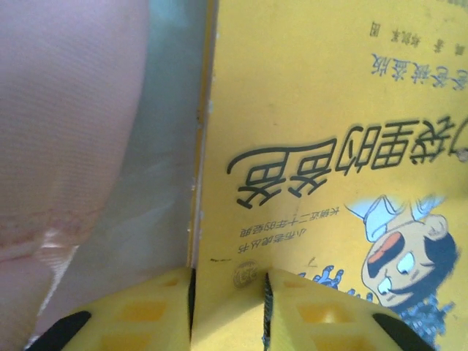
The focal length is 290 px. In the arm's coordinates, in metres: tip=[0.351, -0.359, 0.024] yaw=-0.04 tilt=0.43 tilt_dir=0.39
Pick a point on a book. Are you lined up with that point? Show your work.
Book: pixel (332, 175)
Spot straight below the gripper: (231, 282)
Offset right in the picture ≈ 0.028 m
Offset up in the picture ≈ 0.036 m
Picture right, in the arm's axes = (cos(yaw), sin(yaw)) = (cos(-0.04), sin(-0.04)) = (0.999, -0.040)
Picture up, in the arm's axes = (-sin(yaw), cos(yaw)) = (0.040, 0.999)
Move = offset right · picture right + offset up · picture up = 0.028 · (0.999, -0.040) + 0.036 · (0.040, 0.999) = (0.029, 0.035) m
Target = tip + move = (0.351, -0.359) + (0.029, 0.035) = (0.380, -0.324) m
Length of the move = √(0.029² + 0.035²) = 0.045 m
Lined up (within 0.02 m)? 0.045 ≥ 0.02, so no
